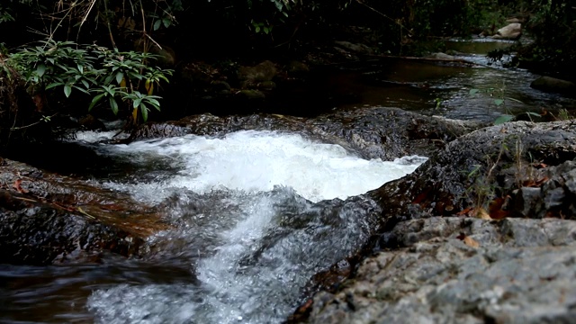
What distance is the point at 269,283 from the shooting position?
8.04ft

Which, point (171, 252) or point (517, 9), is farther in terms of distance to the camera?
point (517, 9)

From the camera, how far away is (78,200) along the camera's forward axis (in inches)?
130

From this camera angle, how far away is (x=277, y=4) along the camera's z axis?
22.0 feet

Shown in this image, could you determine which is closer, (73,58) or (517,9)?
(73,58)

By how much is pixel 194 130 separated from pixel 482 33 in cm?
1940

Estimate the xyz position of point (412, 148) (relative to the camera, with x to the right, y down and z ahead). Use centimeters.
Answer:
(158, -18, 524)

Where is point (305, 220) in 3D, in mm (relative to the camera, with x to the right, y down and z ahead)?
(131, 433, 3078)

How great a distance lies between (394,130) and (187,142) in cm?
274

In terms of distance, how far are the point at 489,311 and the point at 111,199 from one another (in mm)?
3124

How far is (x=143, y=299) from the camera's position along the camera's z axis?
2.31 m

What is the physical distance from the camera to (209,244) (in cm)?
293

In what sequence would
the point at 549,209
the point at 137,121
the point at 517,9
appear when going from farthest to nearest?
the point at 517,9 → the point at 137,121 → the point at 549,209

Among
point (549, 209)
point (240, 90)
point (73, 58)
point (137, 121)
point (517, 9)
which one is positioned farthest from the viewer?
point (517, 9)

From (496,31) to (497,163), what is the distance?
68.1ft

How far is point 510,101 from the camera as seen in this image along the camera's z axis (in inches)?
306

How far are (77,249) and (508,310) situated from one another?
255cm

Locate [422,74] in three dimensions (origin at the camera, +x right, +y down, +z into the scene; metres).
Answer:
(3.47, -2.26, 10.63)

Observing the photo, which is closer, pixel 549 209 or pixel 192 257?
pixel 549 209

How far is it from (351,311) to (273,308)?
2.83 ft

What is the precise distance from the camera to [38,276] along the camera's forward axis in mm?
2477

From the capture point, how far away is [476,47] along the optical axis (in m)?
16.5

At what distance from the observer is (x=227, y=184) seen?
4.13 m
